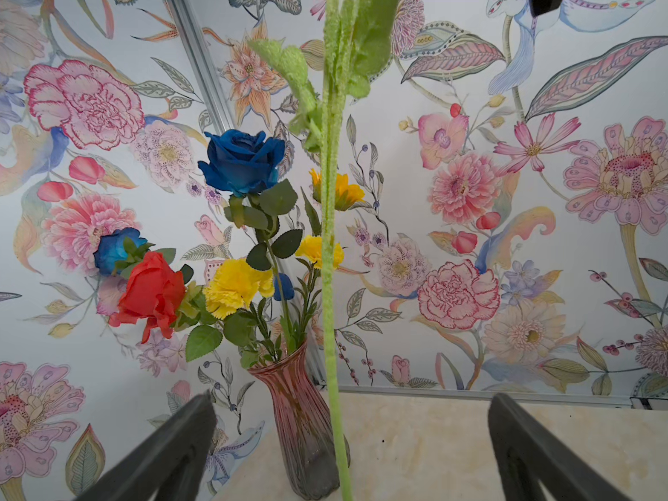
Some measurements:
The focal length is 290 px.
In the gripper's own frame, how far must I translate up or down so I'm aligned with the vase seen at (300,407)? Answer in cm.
The up/down offset of the vase seen at (300,407) from the tool axis, in the gripper's frame, is 30.4 centimeters down.
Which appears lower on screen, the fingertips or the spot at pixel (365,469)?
The spot at pixel (365,469) is lower in the frame.
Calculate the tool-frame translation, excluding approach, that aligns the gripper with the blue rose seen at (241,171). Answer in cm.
Move the gripper 9.1 centimeters left and 3.5 centimeters up.
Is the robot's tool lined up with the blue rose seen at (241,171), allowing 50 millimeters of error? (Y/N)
N
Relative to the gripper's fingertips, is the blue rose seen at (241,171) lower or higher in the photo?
In the photo, the blue rose seen at (241,171) appears higher than the gripper's fingertips.
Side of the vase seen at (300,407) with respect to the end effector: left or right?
Left, no doubt.
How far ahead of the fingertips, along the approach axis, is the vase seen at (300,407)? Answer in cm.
Something like 22.0 centimeters.
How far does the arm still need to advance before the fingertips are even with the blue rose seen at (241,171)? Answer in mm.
I'd say 174 millimeters.
